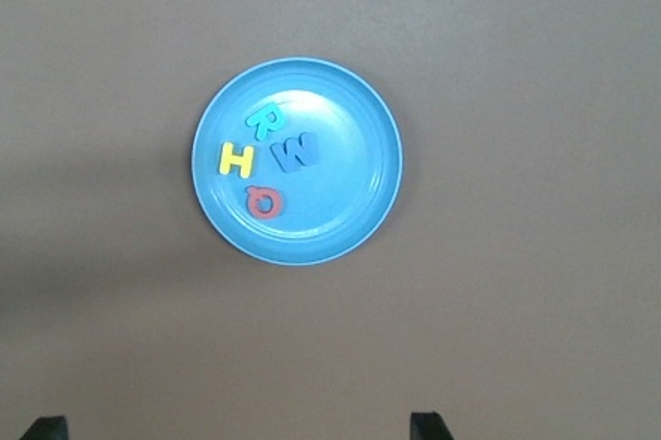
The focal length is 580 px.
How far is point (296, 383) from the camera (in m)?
0.62
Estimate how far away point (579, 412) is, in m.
0.63
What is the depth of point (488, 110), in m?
0.56
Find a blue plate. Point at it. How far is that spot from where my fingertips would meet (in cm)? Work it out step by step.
Where the fingertips would meet: at (241, 422), depth: about 16.4 cm
Blue plate: at (298, 153), depth: about 55.4 cm
Forward = object depth - fingertip depth = 55.4 - 16.4 = 39.0 cm
Right of the fingertips: about 2.8 cm
Down from the fingertips: about -11.6 cm
Straight-line distance = sqrt(forward^2 + right^2 + down^2) = sqrt(39.0^2 + 2.8^2 + (-11.6)^2) = 40.8 cm
